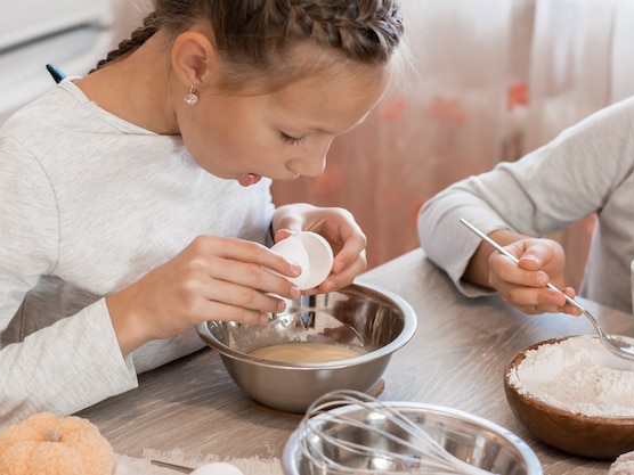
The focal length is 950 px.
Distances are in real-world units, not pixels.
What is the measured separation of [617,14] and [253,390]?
160 cm

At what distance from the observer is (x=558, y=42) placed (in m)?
2.42

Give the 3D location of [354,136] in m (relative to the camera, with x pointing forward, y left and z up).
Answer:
(2.90, -0.11, 0.31)

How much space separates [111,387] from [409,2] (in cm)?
62

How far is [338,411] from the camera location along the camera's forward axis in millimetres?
993

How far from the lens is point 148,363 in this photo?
125cm

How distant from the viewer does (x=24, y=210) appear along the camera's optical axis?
116 centimetres

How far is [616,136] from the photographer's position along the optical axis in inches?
60.9

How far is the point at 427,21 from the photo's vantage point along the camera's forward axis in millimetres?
2606

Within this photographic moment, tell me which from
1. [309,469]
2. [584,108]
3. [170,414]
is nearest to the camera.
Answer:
[309,469]

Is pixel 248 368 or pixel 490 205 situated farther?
pixel 490 205

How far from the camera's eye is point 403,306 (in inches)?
48.1

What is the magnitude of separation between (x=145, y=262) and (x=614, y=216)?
0.79 m

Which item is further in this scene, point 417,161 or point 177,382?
point 417,161

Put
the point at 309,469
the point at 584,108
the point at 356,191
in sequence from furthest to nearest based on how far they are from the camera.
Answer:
the point at 356,191 → the point at 584,108 → the point at 309,469

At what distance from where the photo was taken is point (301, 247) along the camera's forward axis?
1.14 m

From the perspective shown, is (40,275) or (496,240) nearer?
(40,275)

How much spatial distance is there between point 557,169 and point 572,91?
3.05ft

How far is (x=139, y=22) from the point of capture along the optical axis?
1354 mm

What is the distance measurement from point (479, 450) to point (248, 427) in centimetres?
27

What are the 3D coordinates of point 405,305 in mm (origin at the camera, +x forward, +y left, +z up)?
(1222, -114, -88)

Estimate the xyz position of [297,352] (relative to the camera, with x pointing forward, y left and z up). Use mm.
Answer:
(1218, 26, -147)

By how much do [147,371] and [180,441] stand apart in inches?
7.5
